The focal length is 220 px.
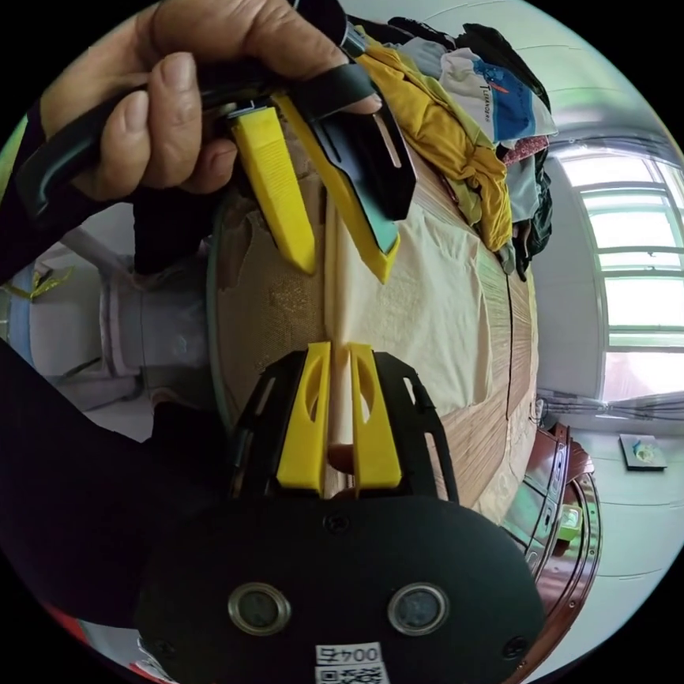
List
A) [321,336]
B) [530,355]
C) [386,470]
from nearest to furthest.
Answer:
1. [386,470]
2. [321,336]
3. [530,355]

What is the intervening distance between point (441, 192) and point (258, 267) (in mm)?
475

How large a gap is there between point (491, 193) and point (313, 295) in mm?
586

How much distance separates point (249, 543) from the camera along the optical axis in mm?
36

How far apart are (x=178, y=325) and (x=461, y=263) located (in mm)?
869

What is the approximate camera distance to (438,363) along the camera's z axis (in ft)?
1.062

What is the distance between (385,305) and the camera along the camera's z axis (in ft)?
0.804

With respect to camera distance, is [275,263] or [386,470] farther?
[275,263]

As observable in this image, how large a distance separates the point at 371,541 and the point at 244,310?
256mm

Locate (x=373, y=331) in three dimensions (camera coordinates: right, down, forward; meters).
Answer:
(0.033, -0.012, 0.235)

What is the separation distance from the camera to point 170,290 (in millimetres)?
636

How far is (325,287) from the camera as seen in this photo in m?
0.212

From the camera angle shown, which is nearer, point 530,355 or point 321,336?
point 321,336

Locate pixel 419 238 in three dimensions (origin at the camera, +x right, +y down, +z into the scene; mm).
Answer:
(103, -141, 272)

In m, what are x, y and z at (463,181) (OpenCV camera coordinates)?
(0.313, -0.421, 0.440)

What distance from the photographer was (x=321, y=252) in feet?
0.695

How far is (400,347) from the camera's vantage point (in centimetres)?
26.0

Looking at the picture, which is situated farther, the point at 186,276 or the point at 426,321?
the point at 186,276

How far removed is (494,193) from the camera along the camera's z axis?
42.8 centimetres

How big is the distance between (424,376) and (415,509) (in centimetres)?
27.3

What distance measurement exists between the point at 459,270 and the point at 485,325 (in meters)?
0.154

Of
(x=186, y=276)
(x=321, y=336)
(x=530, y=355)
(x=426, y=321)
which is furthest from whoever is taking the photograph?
(x=530, y=355)

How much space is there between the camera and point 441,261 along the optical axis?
0.329 m
